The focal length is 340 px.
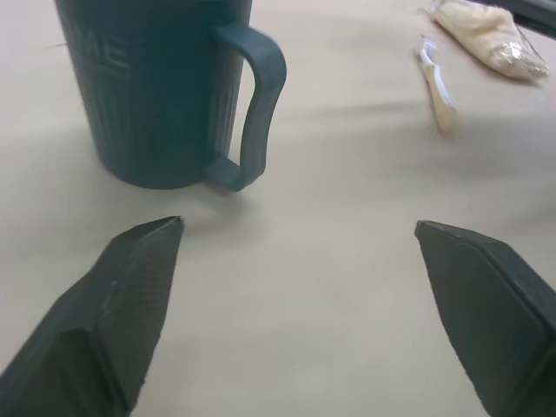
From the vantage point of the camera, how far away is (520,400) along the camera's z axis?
0.06 metres

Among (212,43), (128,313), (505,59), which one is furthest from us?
(505,59)

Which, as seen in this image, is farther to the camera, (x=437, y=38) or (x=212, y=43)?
(x=437, y=38)

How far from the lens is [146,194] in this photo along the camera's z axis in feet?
0.57

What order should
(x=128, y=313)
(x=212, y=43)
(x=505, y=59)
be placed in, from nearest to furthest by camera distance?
(x=128, y=313) → (x=212, y=43) → (x=505, y=59)

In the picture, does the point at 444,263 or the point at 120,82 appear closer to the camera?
the point at 444,263

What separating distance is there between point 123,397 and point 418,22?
48.0cm

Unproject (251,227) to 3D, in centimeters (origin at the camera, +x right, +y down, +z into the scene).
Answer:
(-1.3, 0.9, 17.2)

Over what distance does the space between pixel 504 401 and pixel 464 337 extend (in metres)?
0.01

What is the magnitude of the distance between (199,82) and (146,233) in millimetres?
83

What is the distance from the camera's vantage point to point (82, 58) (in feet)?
0.43

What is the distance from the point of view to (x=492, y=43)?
0.34 metres

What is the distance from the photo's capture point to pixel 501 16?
34.2 centimetres

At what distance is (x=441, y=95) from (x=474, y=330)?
0.859 ft

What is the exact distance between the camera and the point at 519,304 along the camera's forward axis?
61 millimetres

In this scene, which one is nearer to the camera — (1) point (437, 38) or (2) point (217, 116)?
(2) point (217, 116)

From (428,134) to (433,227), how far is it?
0.633ft

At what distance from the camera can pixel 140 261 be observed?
6.9 centimetres

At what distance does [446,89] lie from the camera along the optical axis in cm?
31.1

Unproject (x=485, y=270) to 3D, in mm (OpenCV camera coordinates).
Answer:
(43, 13, 70)

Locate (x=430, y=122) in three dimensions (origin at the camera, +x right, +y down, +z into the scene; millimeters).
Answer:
(121, -69, 270)

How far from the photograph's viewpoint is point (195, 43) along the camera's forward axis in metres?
0.12

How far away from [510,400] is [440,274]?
3.1cm
